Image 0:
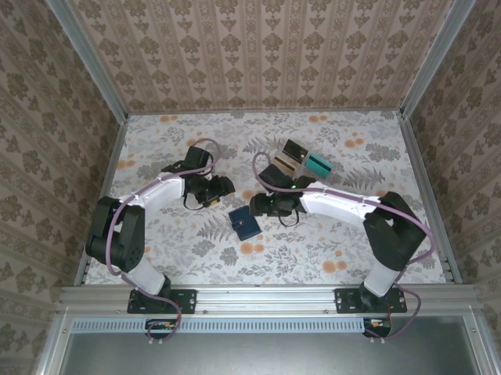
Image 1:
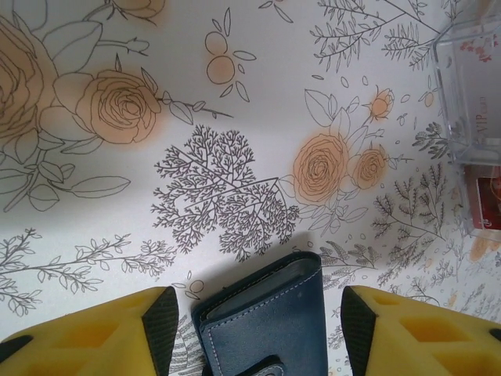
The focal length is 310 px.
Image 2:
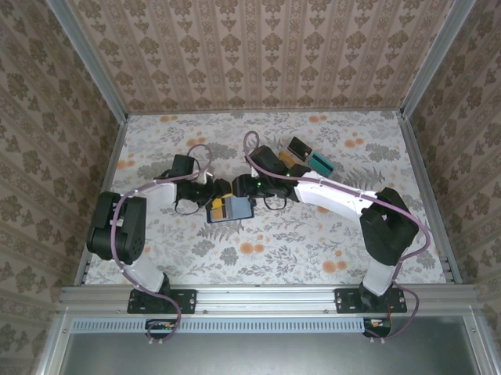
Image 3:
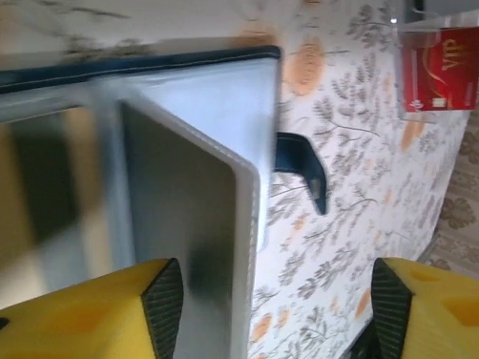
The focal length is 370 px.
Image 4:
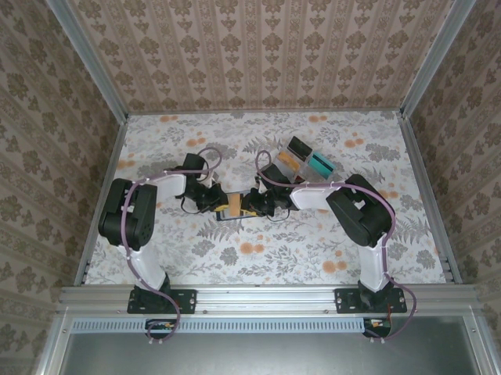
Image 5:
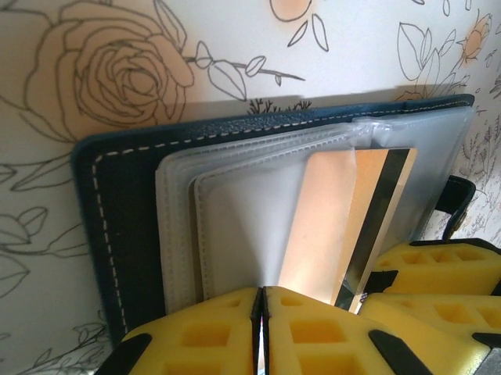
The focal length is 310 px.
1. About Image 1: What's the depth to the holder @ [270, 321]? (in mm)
Estimated at 157 millimetres.
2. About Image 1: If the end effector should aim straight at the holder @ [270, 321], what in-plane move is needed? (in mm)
Shift it 7 millimetres to the right and 59 millimetres down.
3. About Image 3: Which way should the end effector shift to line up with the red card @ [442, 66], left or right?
Right for the red card @ [442, 66].
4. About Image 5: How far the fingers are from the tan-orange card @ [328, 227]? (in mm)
Approximately 32 millimetres.
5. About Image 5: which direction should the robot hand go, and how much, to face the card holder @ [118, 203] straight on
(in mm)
28 millimetres to the left and 43 millimetres up, then it's aligned.
